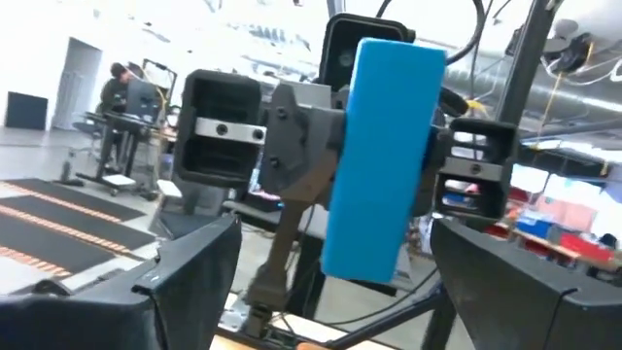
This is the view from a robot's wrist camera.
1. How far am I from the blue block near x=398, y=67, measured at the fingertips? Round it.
Around 6 centimetres
